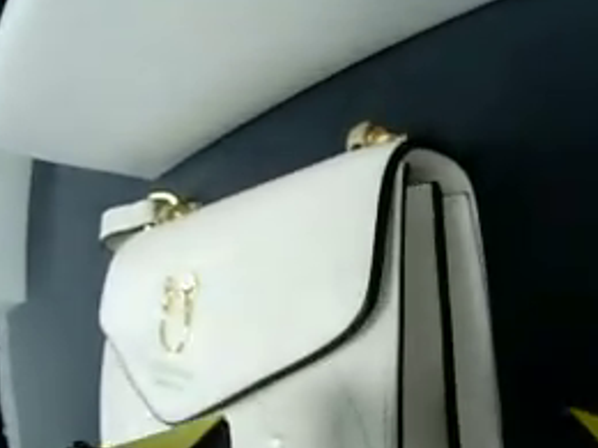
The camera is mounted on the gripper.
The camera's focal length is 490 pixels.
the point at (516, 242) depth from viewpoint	0.14 m
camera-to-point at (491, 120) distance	0.16 m
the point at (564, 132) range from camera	0.14 m
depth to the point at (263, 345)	0.14 m
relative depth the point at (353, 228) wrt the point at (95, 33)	-0.06 m
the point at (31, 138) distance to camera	0.26 m
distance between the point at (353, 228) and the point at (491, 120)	0.07 m
